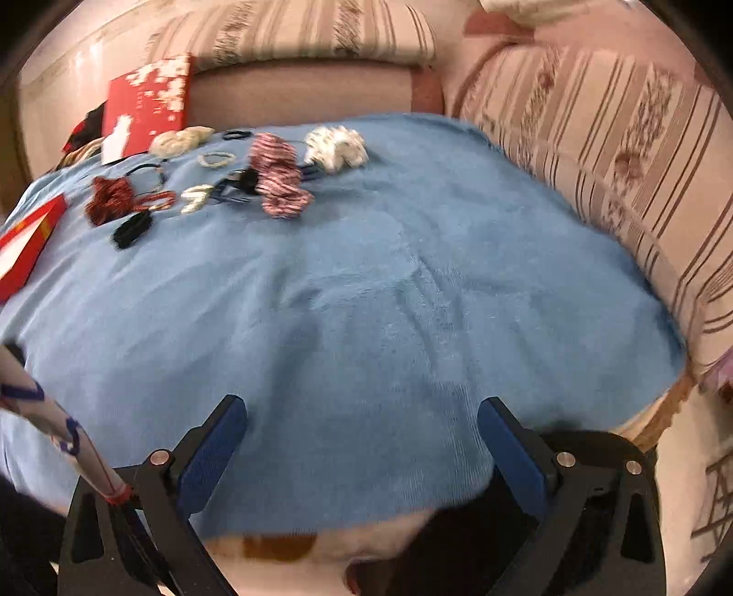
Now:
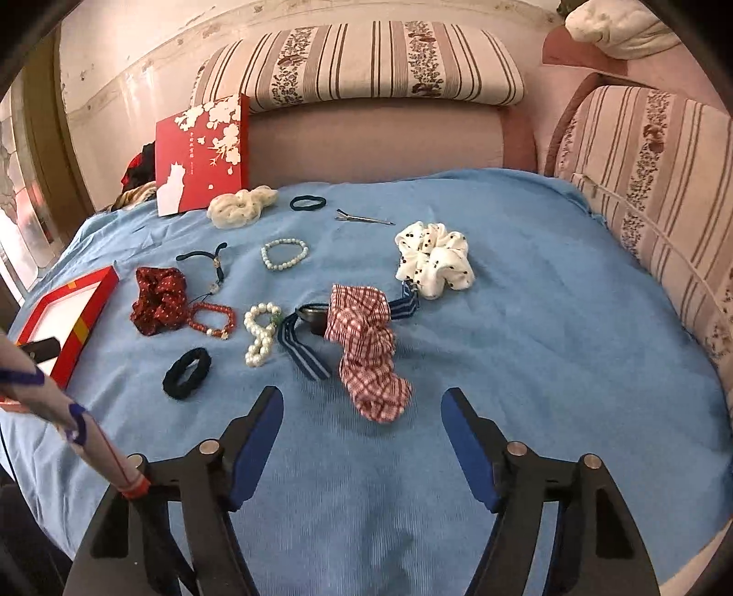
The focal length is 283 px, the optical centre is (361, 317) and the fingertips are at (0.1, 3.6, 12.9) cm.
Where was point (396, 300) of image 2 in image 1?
[303, 166]
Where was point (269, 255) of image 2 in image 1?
[204, 159]
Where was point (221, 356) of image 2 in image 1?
[161, 216]
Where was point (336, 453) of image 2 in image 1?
[251, 246]
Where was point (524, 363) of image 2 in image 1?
[409, 198]
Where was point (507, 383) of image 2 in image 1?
[393, 205]
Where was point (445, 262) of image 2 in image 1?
[341, 139]
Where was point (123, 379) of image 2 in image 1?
[73, 257]
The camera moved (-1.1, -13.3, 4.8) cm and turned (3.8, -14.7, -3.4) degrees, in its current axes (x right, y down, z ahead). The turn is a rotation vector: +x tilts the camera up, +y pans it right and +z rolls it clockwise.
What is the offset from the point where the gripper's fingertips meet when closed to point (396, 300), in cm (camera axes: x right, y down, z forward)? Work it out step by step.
Match in image 1: (303, 166)
Lens distortion: too large to triangulate
Estimated depth ≈ 24.4 cm
Right of the camera = (x - centre x) × depth / focal length = (396 - 361) × 24.4 / 283 = 3.0 cm
Down from the camera = (y - centre y) × depth / focal length = (300 - 317) × 24.4 / 283 = -1.5 cm
From the fingertips = (right, down, depth) - fingertips = (3.0, -1.5, 24.4) - (0.1, 3.6, 12.9) = (2.9, -5.1, 11.5) cm
Would the fingertips close on that exact spot? no
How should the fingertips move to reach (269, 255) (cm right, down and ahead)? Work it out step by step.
Match in image 1: (204, 159)
Lens distortion: too large to triangulate
Estimated depth ≈ 31.9 cm
Right of the camera ≈ -11.0 cm
Down from the camera ≈ -7.4 cm
From the fingertips = (right, down, depth) - fingertips = (-11.0, -7.4, 31.9) - (0.1, 3.6, 12.9) = (-11.1, -11.0, 19.0) cm
Would the fingertips close on that exact spot? no
